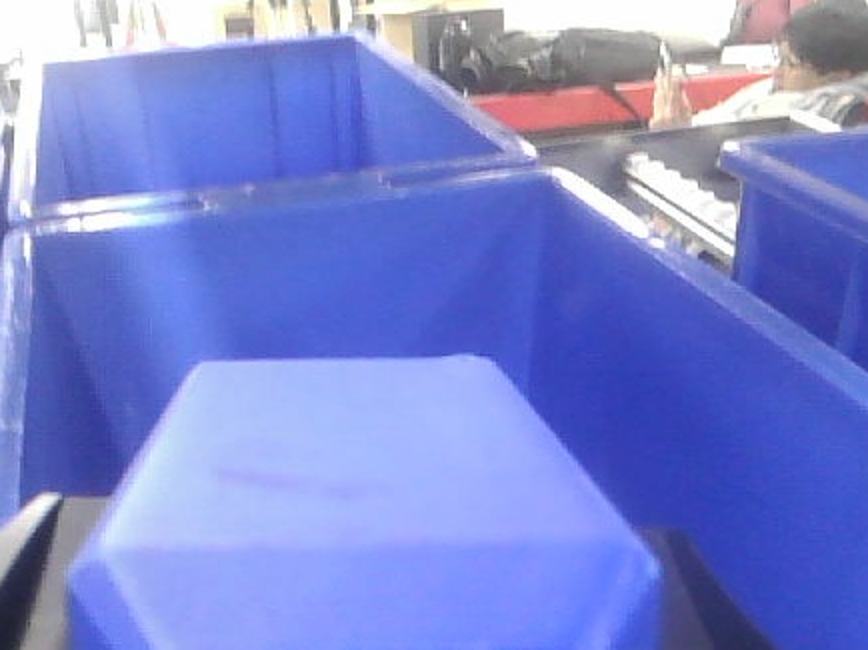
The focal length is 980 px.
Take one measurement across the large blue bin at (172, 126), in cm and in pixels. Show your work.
Actual size: about 35.3 cm
Opposite edges: (17, 144), (456, 94)
Apparent size = sqrt((456 - 17)^2 + (144 - 94)^2) = 442 px
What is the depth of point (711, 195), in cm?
110.4
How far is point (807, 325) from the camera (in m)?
0.612
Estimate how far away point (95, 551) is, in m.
0.076
